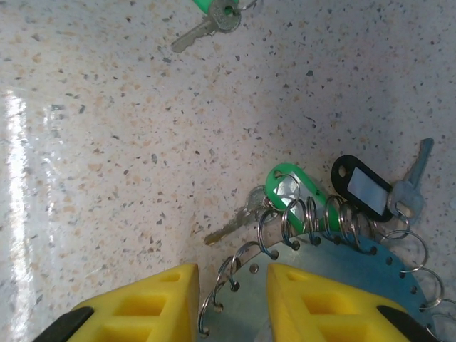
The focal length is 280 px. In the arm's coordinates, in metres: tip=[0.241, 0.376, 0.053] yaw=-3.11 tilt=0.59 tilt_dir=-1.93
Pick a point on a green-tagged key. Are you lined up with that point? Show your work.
Green-tagged key: pixel (293, 185)
Where the gripper would land: (212, 254)
Offset right in the picture ≈ 0.040 m
Offset up in the picture ≈ 0.033 m
Picture right, in the arm's axes = (cos(yaw), sin(yaw)) = (cos(-3.11), sin(-3.11)) = (-1.000, -0.032)
Picture up, in the arm's axes = (-sin(yaw), cos(yaw)) = (0.032, -1.000)
Move = offset right × picture right + offset up × picture up = 0.040 × (-1.000, -0.032) + 0.033 × (0.032, -1.000) = (-0.039, -0.034) m
Target = tip + move = (0.241, 0.376) + (-0.039, -0.034) = (0.202, 0.342) m
Length of the move = √((-0.039)² + (-0.034)²) = 0.052 m
Lined up (within 0.02 m)? 0.052 ≥ 0.02, so no
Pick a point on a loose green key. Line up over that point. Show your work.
Loose green key: pixel (214, 18)
Where the gripper would land: (212, 254)
Offset right in the picture ≈ 0.001 m
Offset up in the picture ≈ 0.115 m
Picture right, in the arm's axes = (cos(yaw), sin(yaw)) = (cos(-3.11), sin(-3.11)) = (-1.000, -0.032)
Picture up, in the arm's axes = (-sin(yaw), cos(yaw)) = (0.032, -1.000)
Move = offset right × picture right + offset up × picture up = 0.001 × (-1.000, -0.032) + 0.115 × (0.032, -1.000) = (0.003, -0.115) m
Target = tip + move = (0.241, 0.376) + (0.003, -0.115) = (0.244, 0.261) m
Length of the move = √(0.003² + (-0.115)²) = 0.115 m
Lined up already (within 0.02 m)? 0.115 ≥ 0.02, so no
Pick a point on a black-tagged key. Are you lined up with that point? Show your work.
Black-tagged key: pixel (363, 187)
Where the gripper would land: (212, 254)
Offset right in the picture ≈ 0.079 m
Offset up in the picture ≈ 0.032 m
Picture right, in the arm's axes = (cos(yaw), sin(yaw)) = (cos(-3.11), sin(-3.11)) = (-1.000, -0.032)
Picture up, in the arm's axes = (-sin(yaw), cos(yaw)) = (0.032, -1.000)
Move = offset right × picture right + offset up × picture up = 0.079 × (-1.000, -0.032) + 0.032 × (0.032, -1.000) = (-0.078, -0.035) m
Target = tip + move = (0.241, 0.376) + (-0.078, -0.035) = (0.163, 0.341) m
Length of the move = √((-0.078)² + (-0.035)²) = 0.085 m
Lined up (within 0.02 m)? 0.085 ≥ 0.02, so no
